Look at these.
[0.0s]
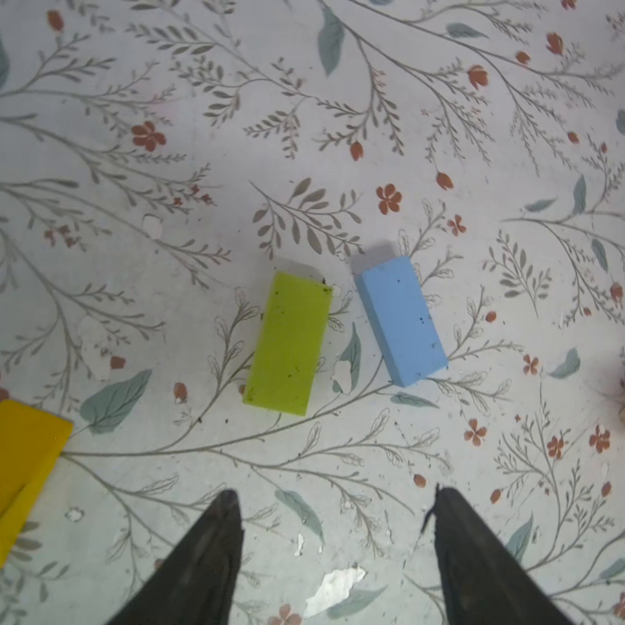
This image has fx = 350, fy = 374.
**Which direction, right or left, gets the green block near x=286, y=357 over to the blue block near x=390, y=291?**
Right

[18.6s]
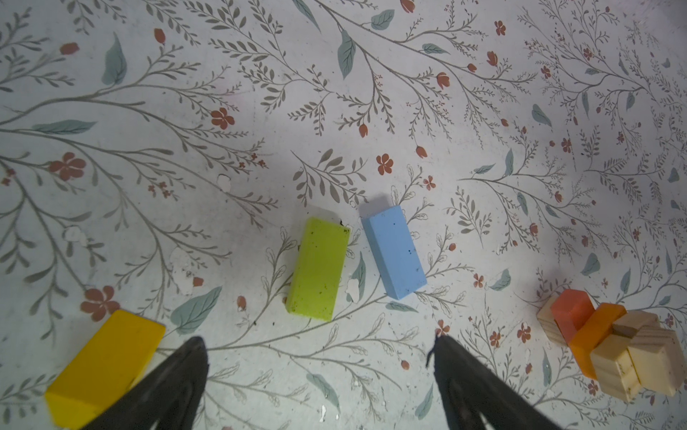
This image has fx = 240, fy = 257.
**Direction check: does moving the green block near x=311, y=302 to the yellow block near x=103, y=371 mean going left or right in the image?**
Left

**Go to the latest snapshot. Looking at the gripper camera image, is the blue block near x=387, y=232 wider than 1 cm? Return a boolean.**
True

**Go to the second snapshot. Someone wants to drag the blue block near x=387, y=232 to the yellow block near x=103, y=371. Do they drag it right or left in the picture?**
Left

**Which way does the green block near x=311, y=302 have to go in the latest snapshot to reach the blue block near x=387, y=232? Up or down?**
Up

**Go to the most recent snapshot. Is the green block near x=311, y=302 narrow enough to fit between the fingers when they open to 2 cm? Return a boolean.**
False

